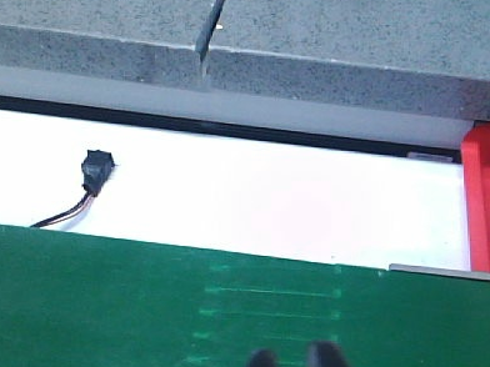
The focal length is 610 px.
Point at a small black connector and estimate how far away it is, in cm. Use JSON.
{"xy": [98, 165], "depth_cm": 49.4}
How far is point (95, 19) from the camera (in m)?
0.480
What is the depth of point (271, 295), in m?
0.355
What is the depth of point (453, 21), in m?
0.499
